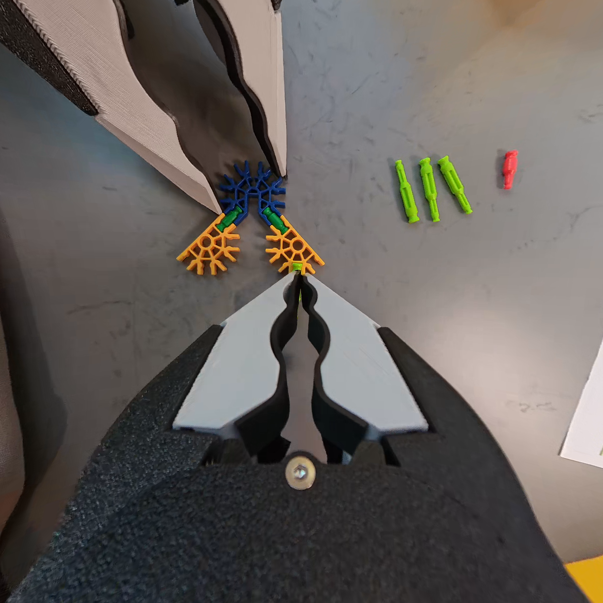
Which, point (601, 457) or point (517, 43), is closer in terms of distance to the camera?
point (517, 43)

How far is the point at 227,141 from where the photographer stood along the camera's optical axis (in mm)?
153

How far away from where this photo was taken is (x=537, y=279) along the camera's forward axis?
0.175 metres

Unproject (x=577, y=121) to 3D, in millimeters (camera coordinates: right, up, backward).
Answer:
(173, 113, -168)

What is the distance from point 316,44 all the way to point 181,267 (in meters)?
0.151

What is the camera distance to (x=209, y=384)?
0.243 feet

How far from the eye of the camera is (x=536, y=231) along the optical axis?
0.172 m

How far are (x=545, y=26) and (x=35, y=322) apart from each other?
35.0cm

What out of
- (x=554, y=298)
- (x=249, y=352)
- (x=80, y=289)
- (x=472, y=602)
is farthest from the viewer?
(x=554, y=298)

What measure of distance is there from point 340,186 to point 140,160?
0.116m

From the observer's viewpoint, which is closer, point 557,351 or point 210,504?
point 210,504

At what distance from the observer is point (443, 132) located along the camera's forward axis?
16.3cm

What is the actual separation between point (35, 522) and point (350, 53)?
1.119ft

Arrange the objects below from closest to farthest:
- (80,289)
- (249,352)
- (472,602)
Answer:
1. (472,602)
2. (249,352)
3. (80,289)

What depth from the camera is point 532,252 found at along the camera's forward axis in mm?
173

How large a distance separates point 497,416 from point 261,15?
0.823 feet

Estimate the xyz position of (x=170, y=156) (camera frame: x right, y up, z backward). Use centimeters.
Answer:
(-5.6, 6.2, -11.3)

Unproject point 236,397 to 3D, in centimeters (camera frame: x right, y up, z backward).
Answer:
(-1.8, -2.6, -7.1)

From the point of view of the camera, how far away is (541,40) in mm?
163

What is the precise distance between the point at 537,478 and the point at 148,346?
27.8 cm

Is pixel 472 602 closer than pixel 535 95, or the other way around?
pixel 472 602

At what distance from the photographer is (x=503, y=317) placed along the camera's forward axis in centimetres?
17.5

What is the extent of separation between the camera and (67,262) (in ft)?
0.495
